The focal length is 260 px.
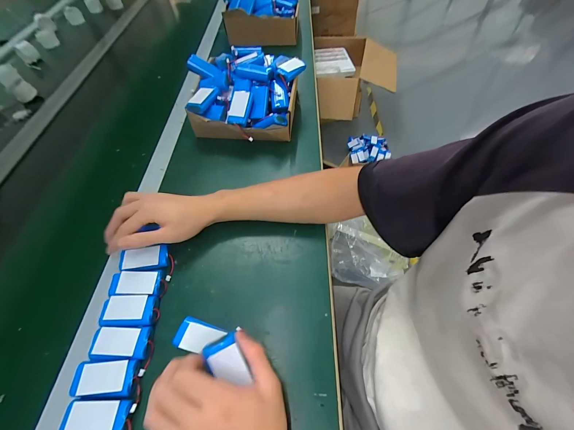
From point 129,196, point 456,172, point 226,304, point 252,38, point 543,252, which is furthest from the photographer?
point 252,38

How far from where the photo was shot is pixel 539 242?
200 millimetres

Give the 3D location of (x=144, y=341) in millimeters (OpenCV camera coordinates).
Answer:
(-175, 155, 322)

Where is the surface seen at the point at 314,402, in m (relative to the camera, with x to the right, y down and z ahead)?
(0.032, 0.214, 0.299)

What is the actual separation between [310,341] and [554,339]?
23.2 centimetres

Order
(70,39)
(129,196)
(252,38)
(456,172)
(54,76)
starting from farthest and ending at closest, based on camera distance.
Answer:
(70,39)
(54,76)
(252,38)
(129,196)
(456,172)

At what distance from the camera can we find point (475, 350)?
0.777ft

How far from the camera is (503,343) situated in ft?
0.69

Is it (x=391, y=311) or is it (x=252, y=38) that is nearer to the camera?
(x=391, y=311)

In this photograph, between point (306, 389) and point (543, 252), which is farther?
point (306, 389)

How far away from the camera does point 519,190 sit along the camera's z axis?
22.6cm

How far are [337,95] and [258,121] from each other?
36.89 inches

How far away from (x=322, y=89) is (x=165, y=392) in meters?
1.29

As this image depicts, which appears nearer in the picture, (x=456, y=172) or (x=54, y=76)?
(x=456, y=172)

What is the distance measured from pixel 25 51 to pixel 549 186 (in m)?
1.23

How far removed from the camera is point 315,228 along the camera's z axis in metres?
0.41

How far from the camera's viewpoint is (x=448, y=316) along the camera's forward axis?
0.30m

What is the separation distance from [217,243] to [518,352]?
14.05 inches

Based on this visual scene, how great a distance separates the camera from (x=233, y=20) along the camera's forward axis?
26.98 inches

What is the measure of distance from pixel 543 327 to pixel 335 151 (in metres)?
1.54

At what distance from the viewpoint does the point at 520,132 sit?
22.9 cm

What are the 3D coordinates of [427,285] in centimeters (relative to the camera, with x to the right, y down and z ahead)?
(19.4, 9.7, 36.1)

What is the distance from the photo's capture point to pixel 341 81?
1278 mm
